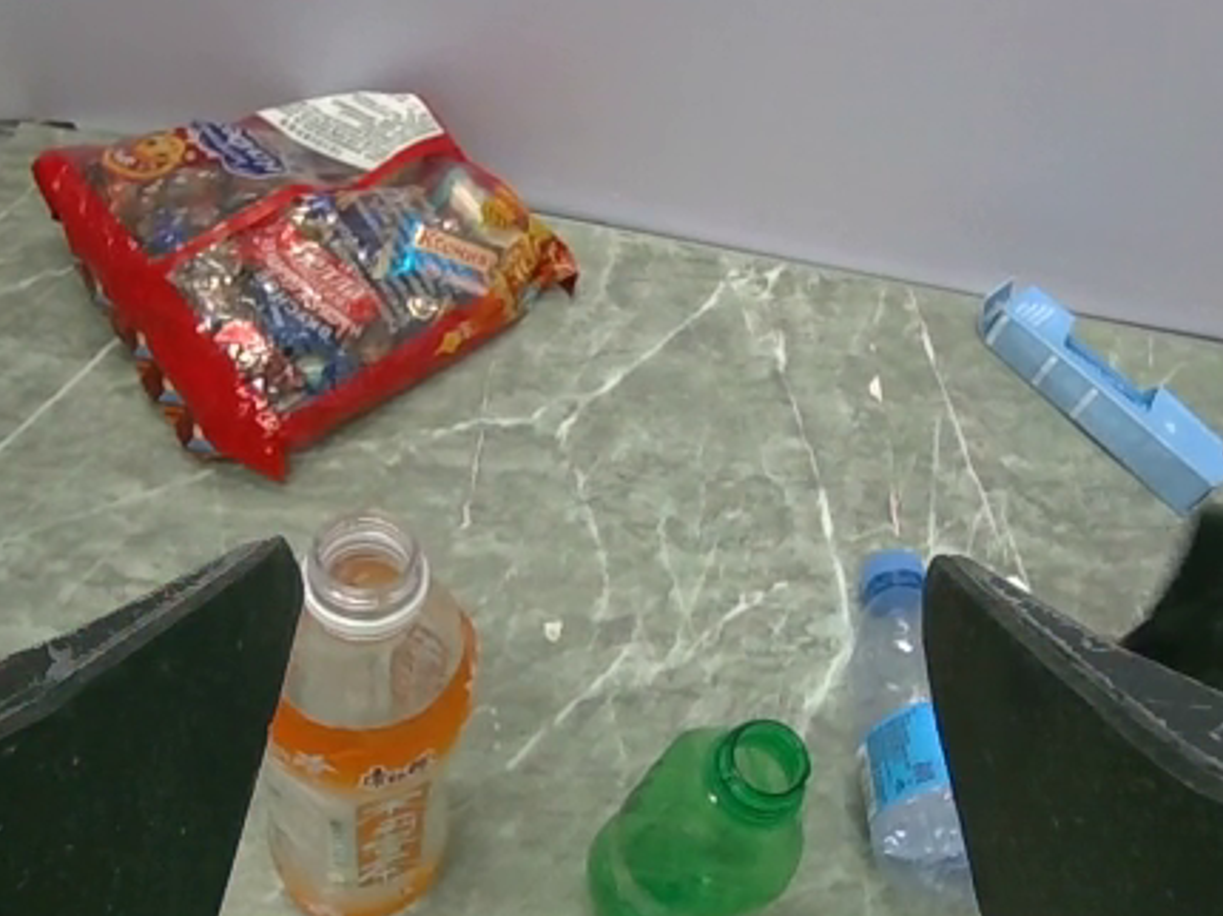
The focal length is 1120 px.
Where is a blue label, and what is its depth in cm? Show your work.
Location: (903, 755)
Edges: (891, 717), (909, 794)
Apparent size = sqrt((909 - 891)**2 + (794 - 717)**2) = 79 px
Physical size ~ 3.2 cm
Depth = focal length * physical size / apparent size = 1120 * 3.2 / 79 = 45.4 cm
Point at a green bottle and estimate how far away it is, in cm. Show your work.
Location: (701, 849)
Edges: (640, 786), (778, 896)
Apparent size = sqrt((778 - 640)**2 + (896 - 786)**2) = 176 px
Physical size ~ 5.7 cm
Depth = focal length * physical size / apparent size = 1120 * 5.7 / 176 = 36.3 cm
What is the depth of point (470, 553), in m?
0.53
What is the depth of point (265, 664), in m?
0.14
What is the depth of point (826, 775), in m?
0.50
